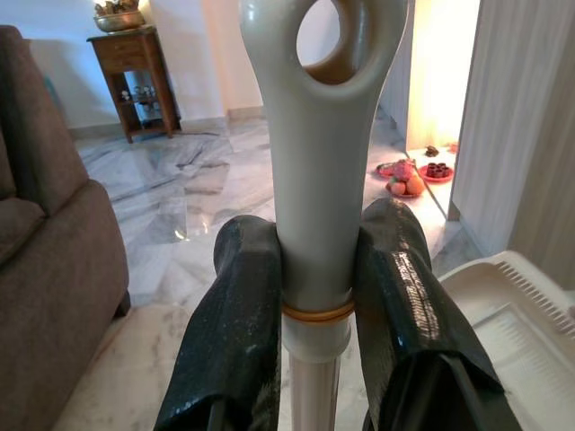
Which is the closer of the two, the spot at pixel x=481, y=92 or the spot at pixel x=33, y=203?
The spot at pixel x=33, y=203

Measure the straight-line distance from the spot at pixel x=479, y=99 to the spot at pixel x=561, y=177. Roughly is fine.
14 inches

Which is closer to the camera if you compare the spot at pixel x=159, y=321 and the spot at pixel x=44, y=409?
The spot at pixel x=44, y=409

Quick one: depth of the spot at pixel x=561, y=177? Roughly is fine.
34 inches

